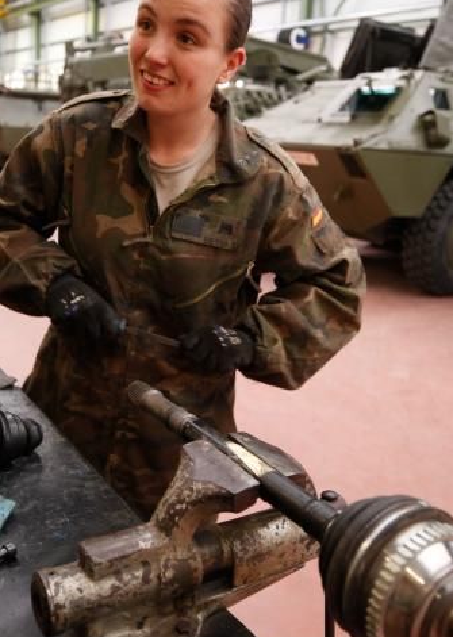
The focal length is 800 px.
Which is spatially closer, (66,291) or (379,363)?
(66,291)

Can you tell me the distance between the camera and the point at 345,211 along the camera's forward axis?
6.01 m

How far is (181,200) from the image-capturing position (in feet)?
5.29

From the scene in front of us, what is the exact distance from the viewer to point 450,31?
6671 millimetres

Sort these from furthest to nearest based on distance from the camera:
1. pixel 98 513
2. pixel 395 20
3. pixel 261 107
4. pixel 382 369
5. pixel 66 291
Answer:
pixel 395 20 → pixel 261 107 → pixel 382 369 → pixel 66 291 → pixel 98 513

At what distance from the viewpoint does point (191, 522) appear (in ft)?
3.35

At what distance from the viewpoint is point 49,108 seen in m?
12.5

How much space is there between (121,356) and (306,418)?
1989mm

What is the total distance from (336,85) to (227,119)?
17.9ft

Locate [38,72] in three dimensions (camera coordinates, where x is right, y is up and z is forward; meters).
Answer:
(-5.03, 6.58, 21.28)

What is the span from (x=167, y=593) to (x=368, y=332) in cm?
417

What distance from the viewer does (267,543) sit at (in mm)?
1056

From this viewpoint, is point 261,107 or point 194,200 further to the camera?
point 261,107

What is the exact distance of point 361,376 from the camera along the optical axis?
4183mm

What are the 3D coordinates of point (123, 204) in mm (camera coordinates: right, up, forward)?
(-216, 238, 1674)

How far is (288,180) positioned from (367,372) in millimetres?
2706

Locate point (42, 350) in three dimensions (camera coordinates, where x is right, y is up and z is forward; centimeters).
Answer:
(-44, -8, 192)

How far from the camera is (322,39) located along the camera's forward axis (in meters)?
12.3

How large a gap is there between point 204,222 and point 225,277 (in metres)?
0.14

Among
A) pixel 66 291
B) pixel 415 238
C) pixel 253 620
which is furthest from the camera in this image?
pixel 415 238

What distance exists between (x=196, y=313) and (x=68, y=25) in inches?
822

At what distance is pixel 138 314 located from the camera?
170cm

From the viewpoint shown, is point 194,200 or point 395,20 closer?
point 194,200
